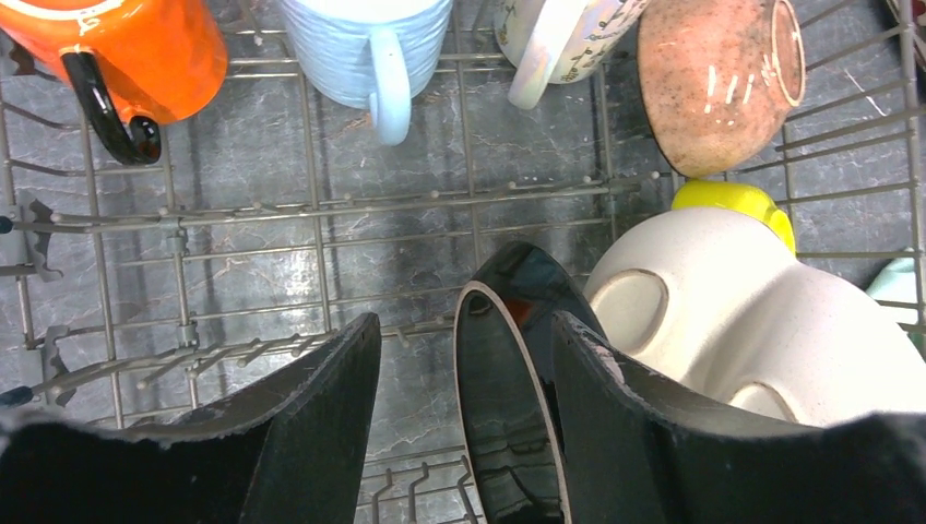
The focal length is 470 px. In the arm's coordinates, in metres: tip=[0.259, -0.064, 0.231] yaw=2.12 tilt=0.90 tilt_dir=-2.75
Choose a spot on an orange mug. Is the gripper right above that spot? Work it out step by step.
Orange mug: pixel (137, 51)
Spot straight below the gripper: (413, 288)
Offset right in the picture ≈ -0.140 m
Offset up in the picture ≈ 0.121 m
Picture right, in the arm's axes = (cos(yaw), sin(yaw)) = (cos(2.12), sin(2.12)) = (-0.522, 0.853)
Picture up, in the arm's axes = (-sin(yaw), cos(yaw)) = (-0.853, -0.522)
Move = offset right × picture right + offset up × picture up = -0.140 × (-0.522, 0.853) + 0.121 × (-0.853, -0.522) = (-0.030, -0.183) m
New position = tip + move = (0.259, -0.064) + (-0.030, -0.183) = (0.229, -0.247) m
Length of the move = √((-0.030)² + (-0.183)²) = 0.185 m
Lined up (within 0.02 m)? 0.185 ≥ 0.02, so no
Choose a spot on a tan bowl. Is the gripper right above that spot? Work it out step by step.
Tan bowl: pixel (722, 46)
Spot straight below the gripper: (413, 288)
Offset right in the picture ≈ 0.163 m
Offset up in the picture ≈ 0.140 m
Picture right, in the arm's axes = (cos(yaw), sin(yaw)) = (cos(2.12), sin(2.12)) = (-0.522, 0.853)
Picture up, in the arm's axes = (-sin(yaw), cos(yaw)) = (-0.853, -0.522)
Move = offset right × picture right + offset up × picture up = 0.163 × (-0.522, 0.853) + 0.140 × (-0.853, -0.522) = (-0.205, 0.066) m
New position = tip + move = (0.259, -0.064) + (-0.205, 0.066) = (0.054, 0.002) m
Length of the move = √((-0.205)² + 0.066²) = 0.215 m
Lined up (within 0.02 m)? 0.215 ≥ 0.02, so no
